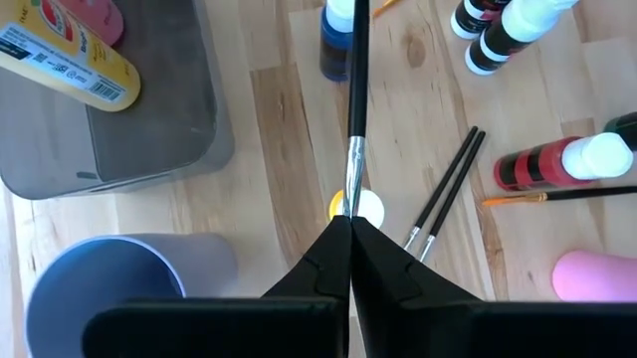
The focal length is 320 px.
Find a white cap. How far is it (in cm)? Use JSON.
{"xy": [595, 155], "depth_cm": 18.9}
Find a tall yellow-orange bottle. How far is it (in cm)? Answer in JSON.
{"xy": [54, 53], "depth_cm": 19.5}
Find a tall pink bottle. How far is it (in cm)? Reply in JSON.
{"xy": [98, 14], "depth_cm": 25.7}
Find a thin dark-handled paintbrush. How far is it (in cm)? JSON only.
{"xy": [598, 192], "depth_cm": 28.3}
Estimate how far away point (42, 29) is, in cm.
18.2
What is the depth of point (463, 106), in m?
0.29
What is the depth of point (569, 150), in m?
0.20
